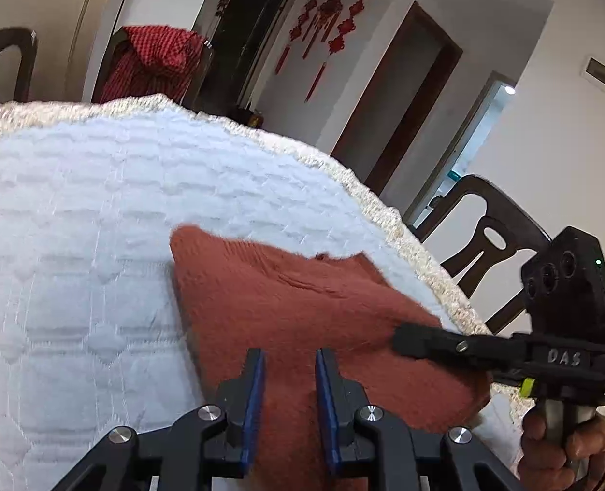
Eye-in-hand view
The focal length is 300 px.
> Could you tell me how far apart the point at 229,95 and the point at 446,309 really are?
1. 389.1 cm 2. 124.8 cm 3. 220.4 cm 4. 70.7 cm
1
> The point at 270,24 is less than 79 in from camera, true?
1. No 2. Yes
1
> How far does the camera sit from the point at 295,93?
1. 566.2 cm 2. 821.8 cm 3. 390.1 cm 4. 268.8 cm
4
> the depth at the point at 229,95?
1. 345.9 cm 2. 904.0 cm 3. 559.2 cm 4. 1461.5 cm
1
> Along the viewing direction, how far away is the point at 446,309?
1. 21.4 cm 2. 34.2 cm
2
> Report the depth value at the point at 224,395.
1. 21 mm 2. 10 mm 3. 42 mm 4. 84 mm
4
